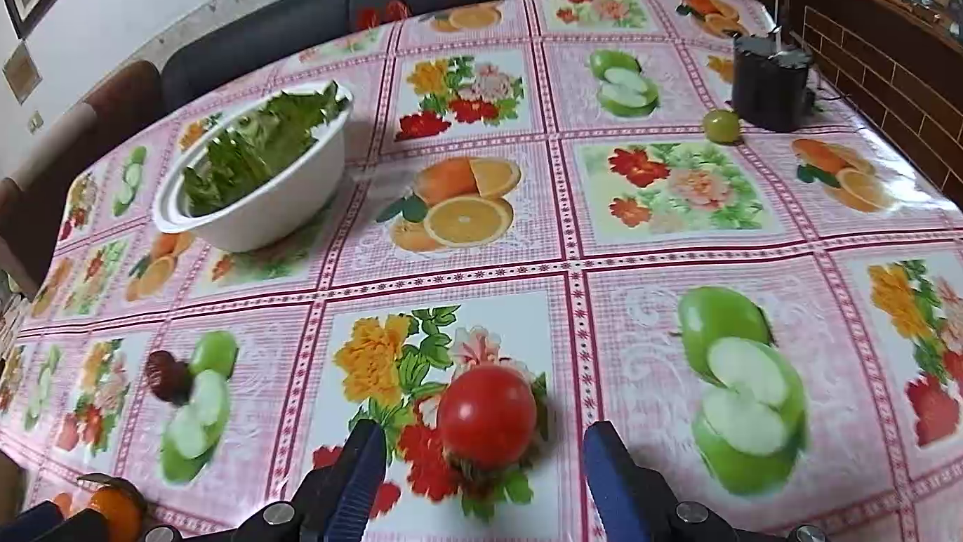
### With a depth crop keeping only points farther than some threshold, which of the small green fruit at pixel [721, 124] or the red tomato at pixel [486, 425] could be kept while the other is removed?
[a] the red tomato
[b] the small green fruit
b

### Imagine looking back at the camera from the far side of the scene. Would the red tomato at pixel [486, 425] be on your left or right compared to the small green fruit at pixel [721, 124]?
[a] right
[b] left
a

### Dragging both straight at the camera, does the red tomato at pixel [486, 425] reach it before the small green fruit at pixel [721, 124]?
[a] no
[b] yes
b

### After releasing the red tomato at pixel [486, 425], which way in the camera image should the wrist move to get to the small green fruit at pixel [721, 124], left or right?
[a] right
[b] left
a

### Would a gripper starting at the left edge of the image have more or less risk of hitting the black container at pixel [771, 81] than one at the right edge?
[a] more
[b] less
b

